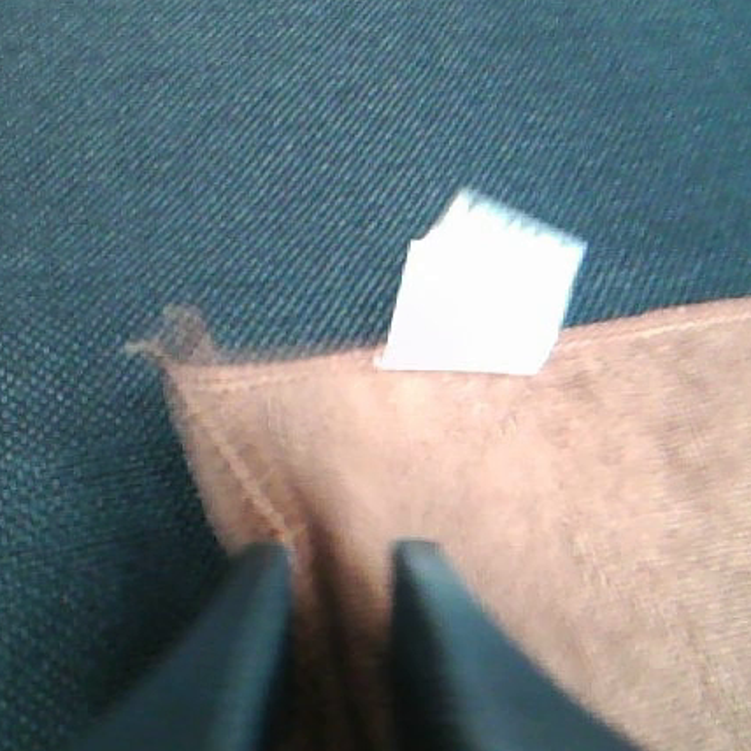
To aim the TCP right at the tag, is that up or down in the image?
Should be up.
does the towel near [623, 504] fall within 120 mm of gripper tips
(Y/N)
Y.
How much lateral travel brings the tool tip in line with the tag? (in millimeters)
Close to 31 mm to the right.
